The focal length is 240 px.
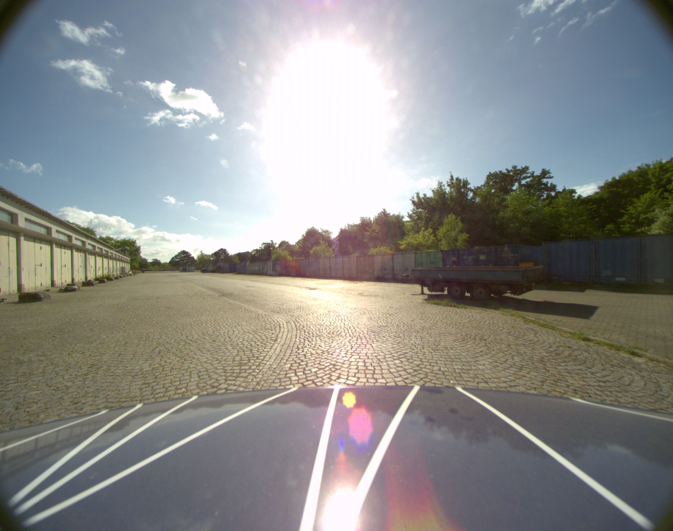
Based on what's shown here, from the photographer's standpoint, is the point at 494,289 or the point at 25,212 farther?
the point at 25,212

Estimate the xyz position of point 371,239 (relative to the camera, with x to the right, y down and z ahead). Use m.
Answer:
(6.81, -5.87, 48.10)

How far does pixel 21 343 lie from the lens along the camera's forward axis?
512 centimetres

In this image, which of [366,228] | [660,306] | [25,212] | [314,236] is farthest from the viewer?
[314,236]

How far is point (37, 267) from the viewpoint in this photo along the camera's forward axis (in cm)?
1648

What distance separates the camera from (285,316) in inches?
328

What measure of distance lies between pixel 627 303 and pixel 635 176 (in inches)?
2245

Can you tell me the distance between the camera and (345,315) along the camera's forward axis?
7.99 metres

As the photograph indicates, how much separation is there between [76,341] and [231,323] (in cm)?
324

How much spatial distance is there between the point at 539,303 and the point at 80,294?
25.0 m

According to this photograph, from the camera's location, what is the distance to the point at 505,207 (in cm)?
3998

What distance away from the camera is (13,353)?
454 cm

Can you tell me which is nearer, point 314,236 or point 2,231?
point 2,231

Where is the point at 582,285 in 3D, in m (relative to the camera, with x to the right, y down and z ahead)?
(13.38, 0.96, 12.93)

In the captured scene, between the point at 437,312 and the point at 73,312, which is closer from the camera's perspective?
the point at 437,312

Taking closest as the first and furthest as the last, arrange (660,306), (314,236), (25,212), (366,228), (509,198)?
(660,306) → (25,212) → (509,198) → (366,228) → (314,236)

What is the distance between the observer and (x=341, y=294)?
14633mm

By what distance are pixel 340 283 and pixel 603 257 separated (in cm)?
1646

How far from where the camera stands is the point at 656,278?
36.2 ft

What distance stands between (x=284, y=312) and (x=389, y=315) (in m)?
3.85

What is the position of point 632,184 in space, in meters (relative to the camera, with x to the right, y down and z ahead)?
(52.29, -14.86, 41.95)

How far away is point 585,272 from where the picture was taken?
12.8 metres

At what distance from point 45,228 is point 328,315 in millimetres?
24668
